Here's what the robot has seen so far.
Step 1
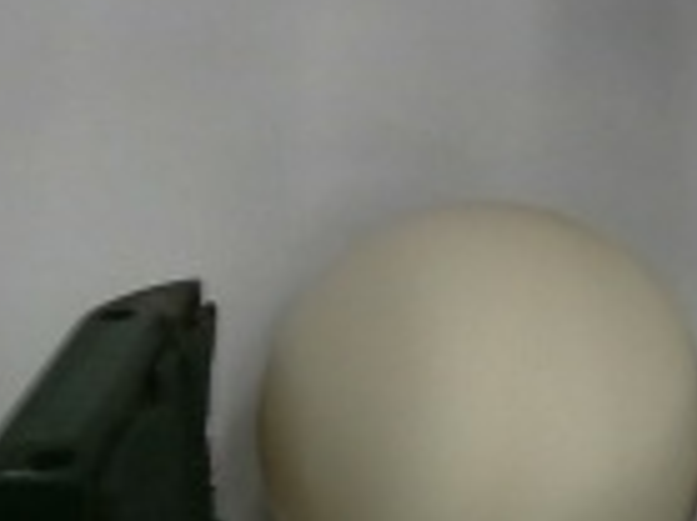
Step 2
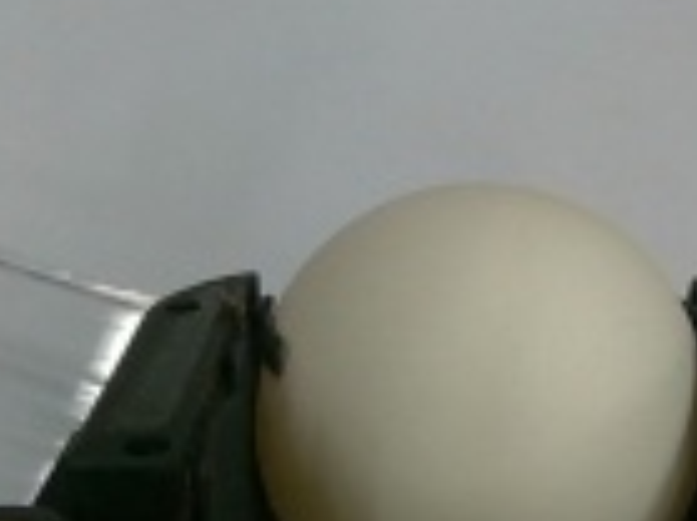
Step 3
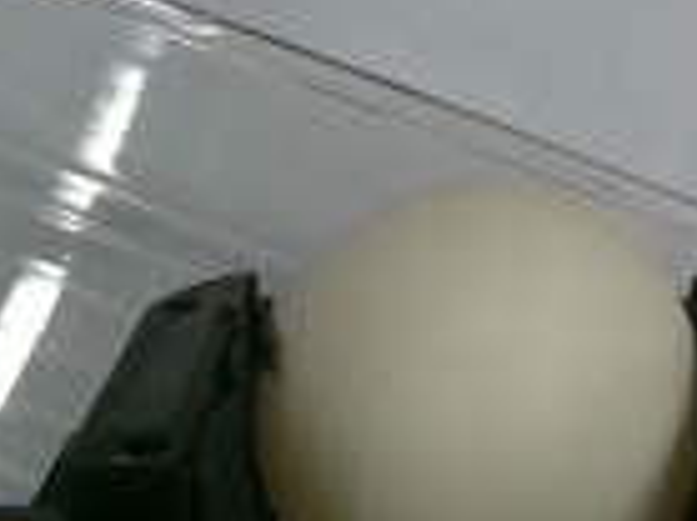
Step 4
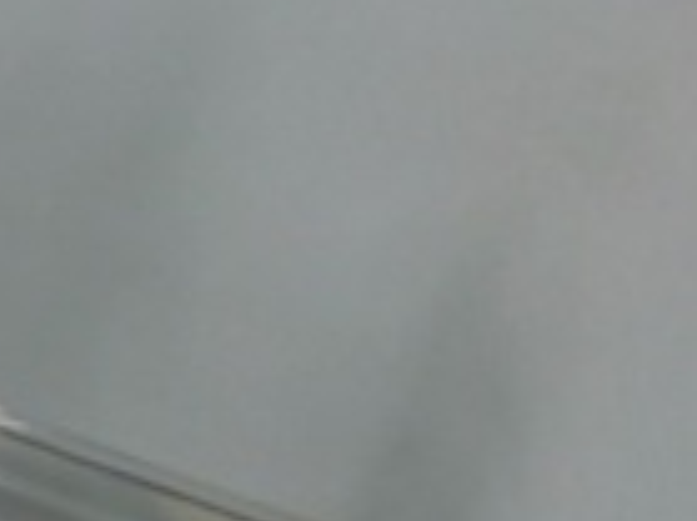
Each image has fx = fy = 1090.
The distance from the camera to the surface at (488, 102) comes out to 22.8 cm.
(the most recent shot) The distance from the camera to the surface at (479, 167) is 22.4 cm.
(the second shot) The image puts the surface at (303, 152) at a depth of 29.8 cm.
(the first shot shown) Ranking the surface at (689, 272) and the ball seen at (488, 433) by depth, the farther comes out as the surface at (689, 272).
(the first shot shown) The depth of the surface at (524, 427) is 8.3 cm.
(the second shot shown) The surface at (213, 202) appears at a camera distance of 29.4 cm.
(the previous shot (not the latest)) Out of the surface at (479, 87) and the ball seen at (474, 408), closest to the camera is the ball seen at (474, 408).
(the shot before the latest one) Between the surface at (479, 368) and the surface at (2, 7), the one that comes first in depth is the surface at (479, 368).
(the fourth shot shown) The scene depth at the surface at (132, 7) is 23.3 cm.
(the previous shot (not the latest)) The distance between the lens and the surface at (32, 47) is 18.9 cm.
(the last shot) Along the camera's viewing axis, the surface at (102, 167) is 22.1 cm out.
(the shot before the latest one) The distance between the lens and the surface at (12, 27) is 19.0 cm.
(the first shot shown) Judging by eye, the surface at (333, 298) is 8.7 cm from the camera.
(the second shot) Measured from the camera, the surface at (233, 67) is 31.0 cm away.
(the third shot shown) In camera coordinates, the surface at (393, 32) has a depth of 18.9 cm.
